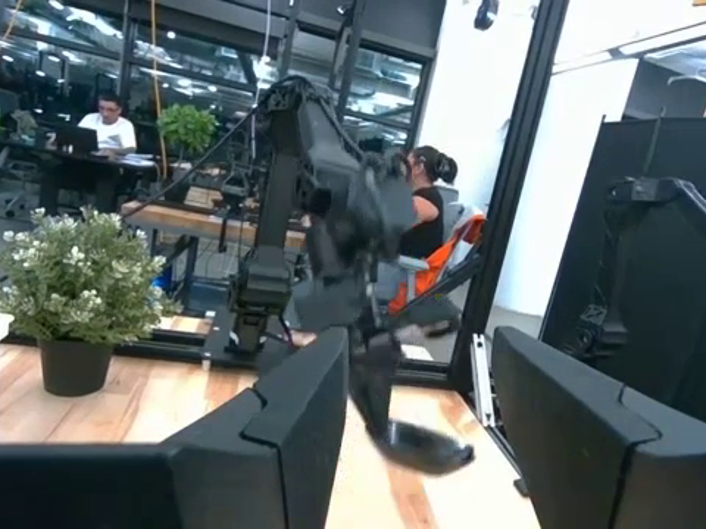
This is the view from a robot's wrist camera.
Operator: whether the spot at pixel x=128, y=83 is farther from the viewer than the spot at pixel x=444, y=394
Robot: Yes
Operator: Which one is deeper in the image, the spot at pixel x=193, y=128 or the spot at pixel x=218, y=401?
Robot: The spot at pixel x=193, y=128
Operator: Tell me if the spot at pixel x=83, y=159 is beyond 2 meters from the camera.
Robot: Yes
